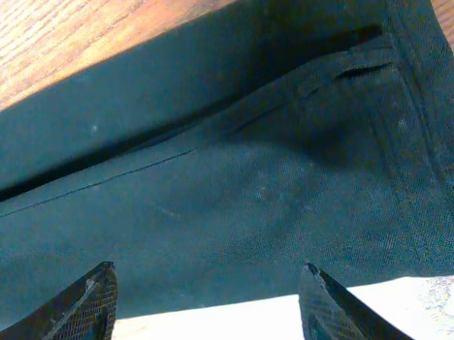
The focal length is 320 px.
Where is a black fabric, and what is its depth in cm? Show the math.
Position in the image: (186, 166)
Endpoints: (163, 35), (199, 307)
Apparent size = sqrt((199 - 163)^2 + (307 - 35)^2) = 274 px
Physical size ≈ 17.9 cm
Depth = focal length * physical size / apparent size = 320 * 17.9 / 274 = 20.9 cm
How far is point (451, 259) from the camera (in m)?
0.160
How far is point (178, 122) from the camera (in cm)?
20.3
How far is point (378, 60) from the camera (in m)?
0.161
